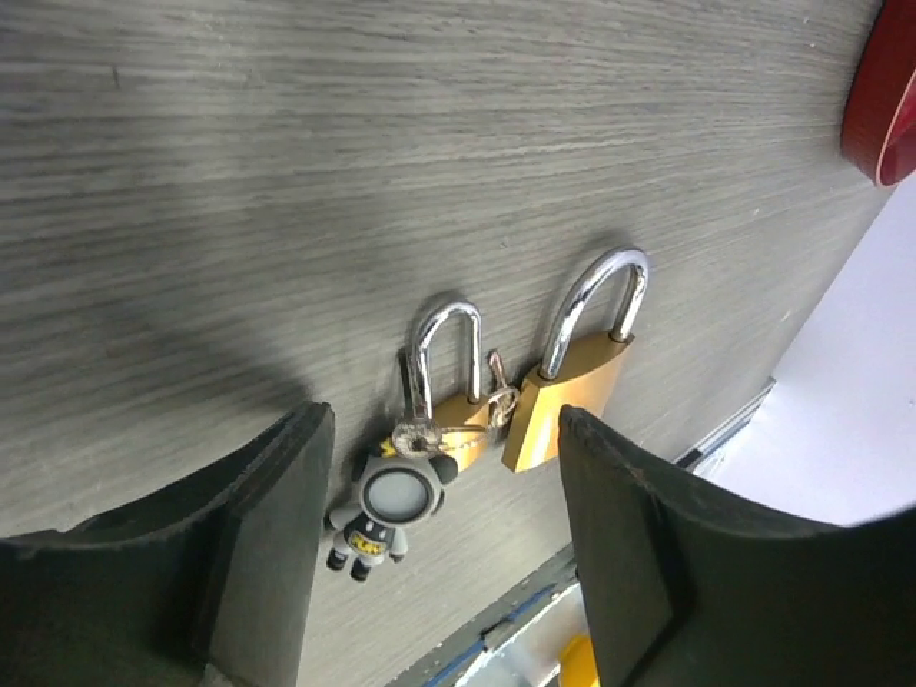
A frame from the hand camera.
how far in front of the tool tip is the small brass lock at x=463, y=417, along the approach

2.3 centimetres from the fingertips.

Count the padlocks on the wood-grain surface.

There are two padlocks.

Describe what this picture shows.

Two dark gripper fingers reach over a grey wood-grain surface holding two brass padlocks with silver shackles, a small figurine keychain attached to keys, and part of a red object in the top right corner.

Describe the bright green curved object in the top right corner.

The curved object in the top right corner is red, not green.

